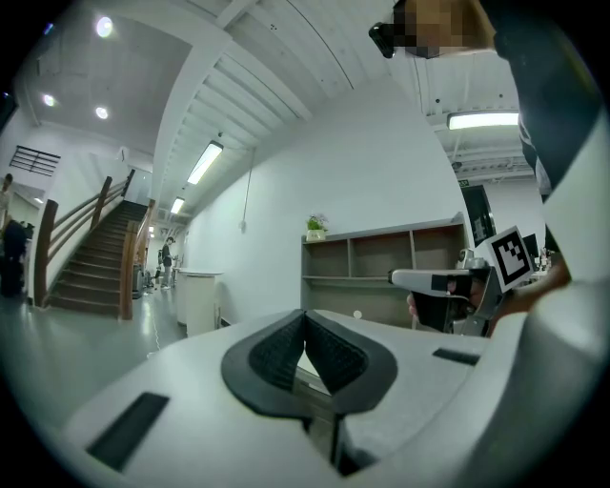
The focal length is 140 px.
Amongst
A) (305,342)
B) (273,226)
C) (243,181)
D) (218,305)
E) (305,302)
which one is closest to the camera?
(305,342)

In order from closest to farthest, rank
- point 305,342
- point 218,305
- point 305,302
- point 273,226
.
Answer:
point 305,342, point 305,302, point 273,226, point 218,305

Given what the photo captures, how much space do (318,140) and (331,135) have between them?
13.3cm

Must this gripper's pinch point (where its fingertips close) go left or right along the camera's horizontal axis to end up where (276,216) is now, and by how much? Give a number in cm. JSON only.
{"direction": "left", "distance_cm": 27.9}

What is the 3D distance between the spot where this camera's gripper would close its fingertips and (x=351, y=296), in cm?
79.4

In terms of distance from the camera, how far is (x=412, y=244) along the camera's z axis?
56.6 cm

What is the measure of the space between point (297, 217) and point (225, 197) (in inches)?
69.11

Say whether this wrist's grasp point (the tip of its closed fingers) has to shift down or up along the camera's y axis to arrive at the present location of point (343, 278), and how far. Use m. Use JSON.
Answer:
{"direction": "down", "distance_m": 0.135}

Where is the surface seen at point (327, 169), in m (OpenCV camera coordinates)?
(0.181, -0.606, 1.095)

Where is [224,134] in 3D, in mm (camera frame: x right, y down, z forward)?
(-1173, -1576, 1638)

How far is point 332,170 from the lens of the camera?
1064 millimetres

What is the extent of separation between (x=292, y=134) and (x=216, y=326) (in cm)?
241.0

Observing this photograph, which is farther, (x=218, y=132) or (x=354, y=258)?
(x=218, y=132)

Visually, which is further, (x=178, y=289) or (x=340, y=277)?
(x=178, y=289)

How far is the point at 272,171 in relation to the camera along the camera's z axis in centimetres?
155.3

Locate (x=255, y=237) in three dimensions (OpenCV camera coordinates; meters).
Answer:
(-0.526, -0.056, 1.489)

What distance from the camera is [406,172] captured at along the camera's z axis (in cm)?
73.5

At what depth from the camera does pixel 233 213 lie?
1.902 metres

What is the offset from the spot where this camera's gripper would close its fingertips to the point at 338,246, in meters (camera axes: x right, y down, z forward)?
(0.209, -0.032, 0.805)

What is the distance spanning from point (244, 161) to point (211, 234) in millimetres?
1398

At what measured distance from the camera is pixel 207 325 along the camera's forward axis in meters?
1.182

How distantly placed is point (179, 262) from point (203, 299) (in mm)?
3697

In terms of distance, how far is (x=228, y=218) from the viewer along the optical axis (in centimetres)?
198.6

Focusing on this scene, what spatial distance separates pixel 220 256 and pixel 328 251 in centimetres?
171.4

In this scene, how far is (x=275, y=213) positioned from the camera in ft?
4.459

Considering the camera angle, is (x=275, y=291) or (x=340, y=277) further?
(x=275, y=291)

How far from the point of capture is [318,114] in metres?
1.295
